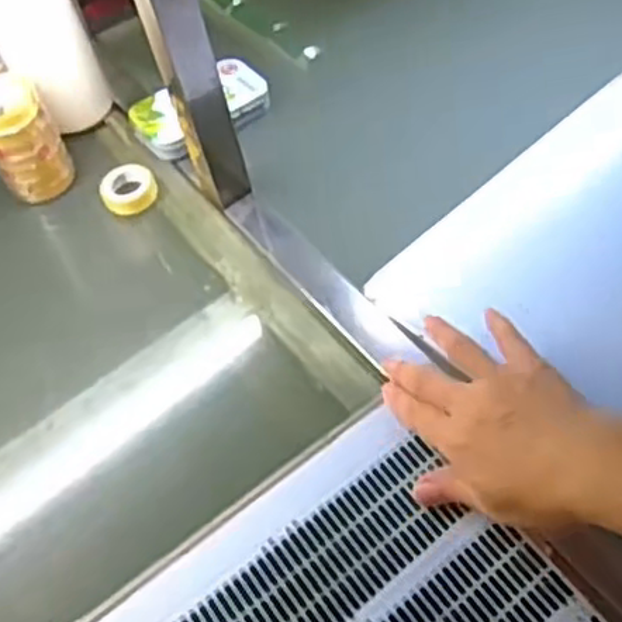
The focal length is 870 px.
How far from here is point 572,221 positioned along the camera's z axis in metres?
0.86

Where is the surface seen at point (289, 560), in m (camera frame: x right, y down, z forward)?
(-0.009, 0.139, 0.523)

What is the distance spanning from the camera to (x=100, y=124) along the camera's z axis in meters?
0.75

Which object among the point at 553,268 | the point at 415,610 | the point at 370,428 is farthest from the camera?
the point at 553,268

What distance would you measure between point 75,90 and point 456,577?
1.532 feet

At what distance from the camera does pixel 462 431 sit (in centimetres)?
49.0

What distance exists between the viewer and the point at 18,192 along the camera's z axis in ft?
2.28

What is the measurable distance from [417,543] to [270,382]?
147 millimetres

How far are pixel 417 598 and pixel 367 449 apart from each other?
9.0 centimetres

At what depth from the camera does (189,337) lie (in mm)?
627

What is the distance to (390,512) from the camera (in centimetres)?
52.7

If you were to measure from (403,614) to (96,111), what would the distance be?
18.03 inches

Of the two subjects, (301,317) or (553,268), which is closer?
(301,317)

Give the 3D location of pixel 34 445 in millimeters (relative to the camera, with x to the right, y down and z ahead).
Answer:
(-173, 82, 603)

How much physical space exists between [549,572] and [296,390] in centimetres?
19.4

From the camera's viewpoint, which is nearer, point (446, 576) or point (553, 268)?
point (446, 576)

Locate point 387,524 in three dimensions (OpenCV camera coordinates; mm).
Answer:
(47, 122, 524)

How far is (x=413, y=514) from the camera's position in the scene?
0.52 m

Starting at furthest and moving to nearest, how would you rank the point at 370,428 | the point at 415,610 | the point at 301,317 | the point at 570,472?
the point at 301,317, the point at 370,428, the point at 415,610, the point at 570,472

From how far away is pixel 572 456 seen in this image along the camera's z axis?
0.43 m

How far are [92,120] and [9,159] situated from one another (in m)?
0.09

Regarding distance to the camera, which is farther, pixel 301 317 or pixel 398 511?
pixel 301 317

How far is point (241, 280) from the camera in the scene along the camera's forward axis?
2.108 ft
